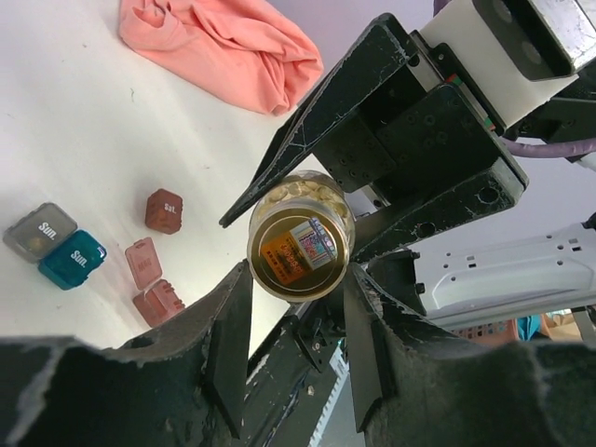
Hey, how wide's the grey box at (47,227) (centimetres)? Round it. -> 3 cm
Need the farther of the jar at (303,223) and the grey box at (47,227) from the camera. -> the grey box
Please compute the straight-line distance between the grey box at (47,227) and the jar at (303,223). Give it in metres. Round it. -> 0.22 m
